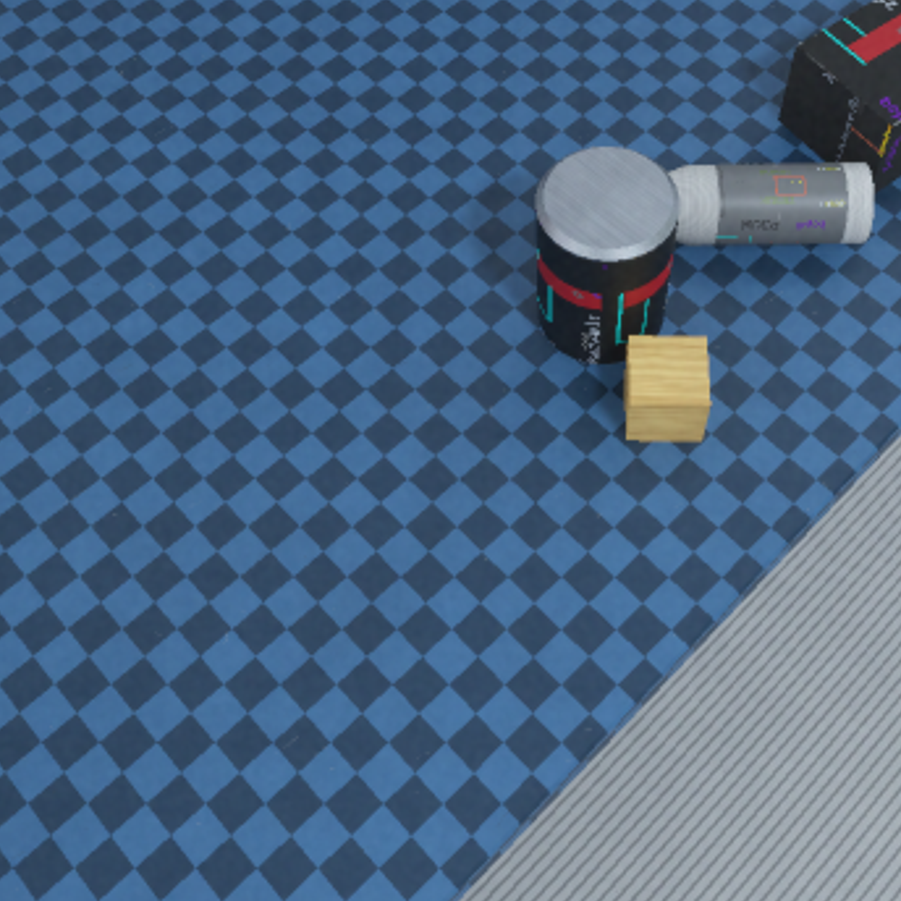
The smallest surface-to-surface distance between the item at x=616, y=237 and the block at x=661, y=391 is 6 mm.
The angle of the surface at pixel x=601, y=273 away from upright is 0 deg.
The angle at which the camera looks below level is 63 deg.
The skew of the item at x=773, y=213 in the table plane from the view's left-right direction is 1 deg.
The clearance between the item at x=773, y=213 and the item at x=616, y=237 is 10 mm.
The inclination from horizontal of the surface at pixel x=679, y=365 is 0 deg.
